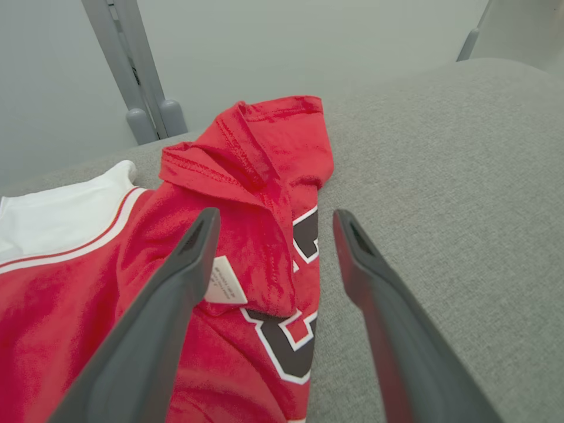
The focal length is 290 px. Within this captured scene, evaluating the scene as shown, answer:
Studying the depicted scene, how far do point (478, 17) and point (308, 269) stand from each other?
1076mm

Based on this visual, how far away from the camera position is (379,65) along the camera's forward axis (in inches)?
30.92

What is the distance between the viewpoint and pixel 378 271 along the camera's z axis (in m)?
0.079

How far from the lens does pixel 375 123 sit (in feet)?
1.036

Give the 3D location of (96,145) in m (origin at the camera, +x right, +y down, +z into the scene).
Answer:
(-0.374, -0.133, 0.552)

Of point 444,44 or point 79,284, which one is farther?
point 444,44

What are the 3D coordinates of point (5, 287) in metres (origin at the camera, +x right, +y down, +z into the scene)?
(-0.152, 0.042, 0.146)

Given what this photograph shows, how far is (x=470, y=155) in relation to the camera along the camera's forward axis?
0.280 metres

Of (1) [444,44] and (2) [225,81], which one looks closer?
(2) [225,81]

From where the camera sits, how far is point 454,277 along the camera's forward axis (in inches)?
7.82

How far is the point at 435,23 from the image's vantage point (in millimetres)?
777

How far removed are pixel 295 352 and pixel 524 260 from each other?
0.597 feet

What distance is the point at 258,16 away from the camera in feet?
1.745

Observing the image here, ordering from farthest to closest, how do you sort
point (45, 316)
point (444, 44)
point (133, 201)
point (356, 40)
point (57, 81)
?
point (444, 44) > point (356, 40) > point (57, 81) > point (133, 201) > point (45, 316)

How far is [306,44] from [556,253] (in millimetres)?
595

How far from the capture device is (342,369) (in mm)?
162

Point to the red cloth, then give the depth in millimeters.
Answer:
[255, 170], 180 millimeters

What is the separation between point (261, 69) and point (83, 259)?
56.3cm
